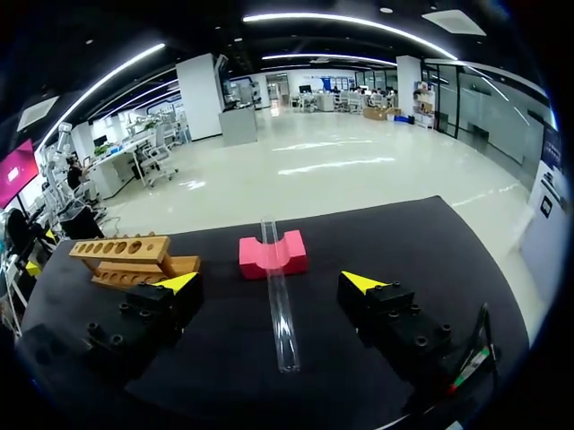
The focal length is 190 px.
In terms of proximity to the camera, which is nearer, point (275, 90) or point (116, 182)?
point (116, 182)

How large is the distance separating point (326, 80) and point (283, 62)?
1566 millimetres

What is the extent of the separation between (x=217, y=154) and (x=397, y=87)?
19.210 ft

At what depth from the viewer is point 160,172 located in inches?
109.87

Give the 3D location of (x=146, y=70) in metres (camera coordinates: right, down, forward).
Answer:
(-3.288, -3.546, 2.984)

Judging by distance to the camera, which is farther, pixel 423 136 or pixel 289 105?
pixel 289 105

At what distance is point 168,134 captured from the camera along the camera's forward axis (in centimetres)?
418.6

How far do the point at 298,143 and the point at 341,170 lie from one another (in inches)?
49.85

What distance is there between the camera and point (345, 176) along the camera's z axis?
7.202 feet

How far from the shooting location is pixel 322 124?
428.5 centimetres

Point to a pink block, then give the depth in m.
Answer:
[271,253], 0.236 m

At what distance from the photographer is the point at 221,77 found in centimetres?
416.1

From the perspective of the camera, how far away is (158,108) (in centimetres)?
462.7

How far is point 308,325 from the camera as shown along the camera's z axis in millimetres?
172

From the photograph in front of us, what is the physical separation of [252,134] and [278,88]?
3159mm

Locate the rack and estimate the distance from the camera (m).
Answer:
(130, 259), 0.166 m

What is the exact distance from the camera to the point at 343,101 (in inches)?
211.59

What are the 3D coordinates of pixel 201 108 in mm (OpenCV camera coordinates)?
(-1907, -2580, 4130)

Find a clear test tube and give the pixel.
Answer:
[279, 309]

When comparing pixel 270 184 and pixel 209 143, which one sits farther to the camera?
pixel 209 143
